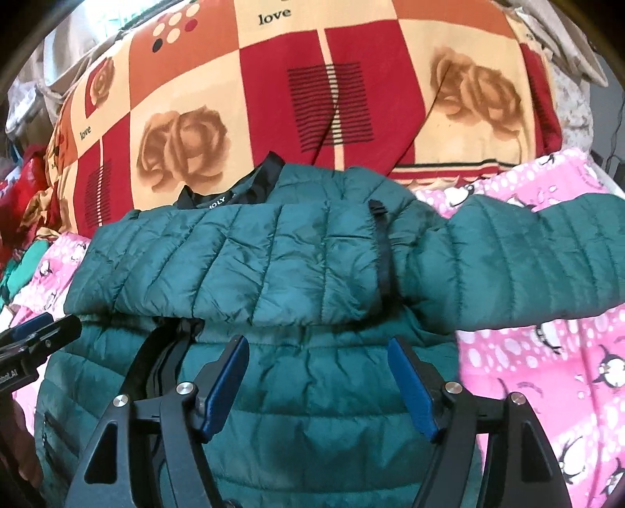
### Report the depth value at the spot at pixel 272,122. Use mm.
approx. 292mm

### Please report the distance between the lens and the spot at pixel 261,415. Use mm.
approx. 126mm

### In this picture, how far from the camera is the spot at pixel 395,256 in mm?
approx. 188mm

### What depth would a depth sensor at the camera report for the spot at pixel 402,142 in mm?
approx. 285mm

### Tell me how far into the scene the spot at pixel 514,193 sits, measured from the camera. Use mm.
approx. 230mm

### Where along the depth axis is the spot at pixel 452,297, counting from the camera in mm?
approx. 147mm

